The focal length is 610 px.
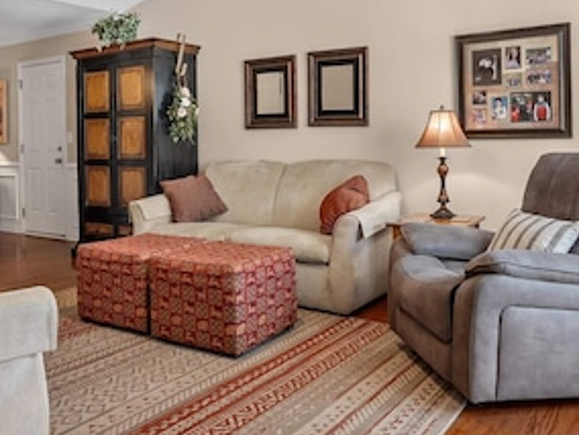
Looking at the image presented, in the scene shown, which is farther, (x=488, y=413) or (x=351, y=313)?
(x=351, y=313)

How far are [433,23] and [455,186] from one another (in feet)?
3.76

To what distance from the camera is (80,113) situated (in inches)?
210

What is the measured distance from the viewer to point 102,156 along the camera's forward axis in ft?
17.2

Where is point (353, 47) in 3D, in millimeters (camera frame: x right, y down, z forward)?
(480, -1286, 4492)

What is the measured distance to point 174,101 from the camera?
498 centimetres

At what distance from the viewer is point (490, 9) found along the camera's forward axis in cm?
397

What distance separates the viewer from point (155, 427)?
2.42 meters

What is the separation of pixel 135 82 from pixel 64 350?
2.52 meters

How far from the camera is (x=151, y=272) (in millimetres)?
3338

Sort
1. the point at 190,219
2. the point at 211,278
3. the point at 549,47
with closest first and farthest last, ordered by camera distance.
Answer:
the point at 211,278, the point at 549,47, the point at 190,219

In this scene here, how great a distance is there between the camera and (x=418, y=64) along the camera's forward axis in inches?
168

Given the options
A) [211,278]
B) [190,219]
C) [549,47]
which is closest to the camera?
[211,278]

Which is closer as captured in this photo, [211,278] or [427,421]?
[427,421]

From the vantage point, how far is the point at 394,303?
3181 mm

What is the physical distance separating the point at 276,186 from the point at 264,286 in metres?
1.53

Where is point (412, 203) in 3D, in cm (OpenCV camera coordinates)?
(87, -12, 444)

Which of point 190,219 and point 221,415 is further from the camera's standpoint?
point 190,219

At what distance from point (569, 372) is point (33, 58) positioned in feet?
20.5

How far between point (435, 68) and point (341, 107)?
0.77 metres

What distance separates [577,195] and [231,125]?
3.03 m

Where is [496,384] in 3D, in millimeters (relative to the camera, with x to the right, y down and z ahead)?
(806, 638, 2551)

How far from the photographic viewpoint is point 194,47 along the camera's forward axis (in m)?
5.16
